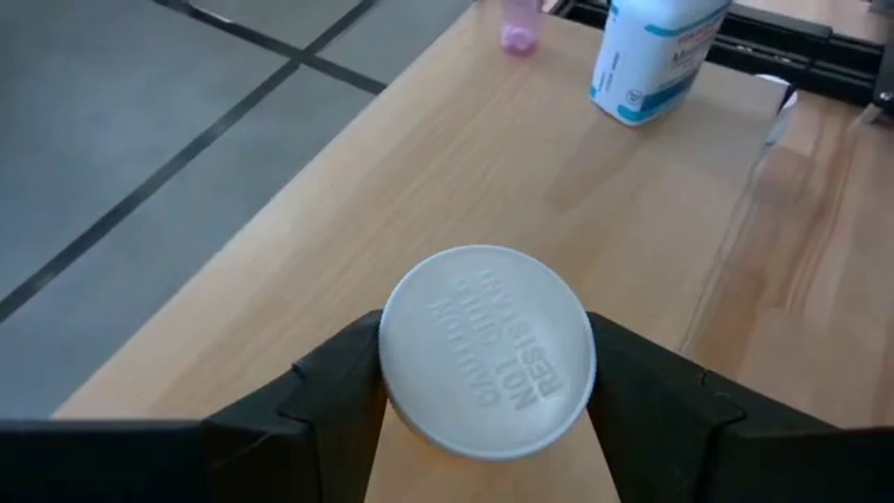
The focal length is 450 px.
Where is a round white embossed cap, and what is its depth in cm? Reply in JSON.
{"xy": [488, 348], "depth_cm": 9.0}
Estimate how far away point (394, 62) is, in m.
1.846
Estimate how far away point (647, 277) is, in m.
0.188
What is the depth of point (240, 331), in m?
0.188
